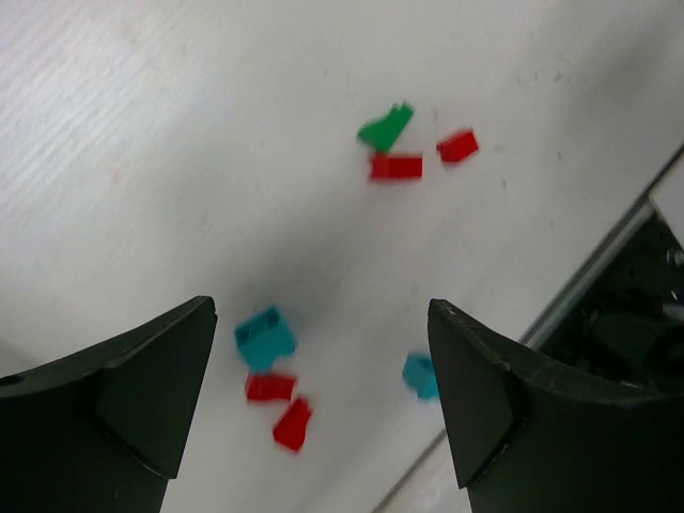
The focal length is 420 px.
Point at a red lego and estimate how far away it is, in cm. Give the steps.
Location: (291, 428)
Edge pixels: (282, 444), (308, 405)
Size in pixels = √((308 − 282)² + (444 − 405)²) = 47 px
Actual size ≈ 3.1 cm
Depth = focal length × actual size ÷ size in pixels = 420 × 3.1 ÷ 47 = 27.7 cm
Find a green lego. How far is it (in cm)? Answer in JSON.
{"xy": [381, 133], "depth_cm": 25.3}
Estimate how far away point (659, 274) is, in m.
0.358
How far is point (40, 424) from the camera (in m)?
0.064
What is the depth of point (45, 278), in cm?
23.0
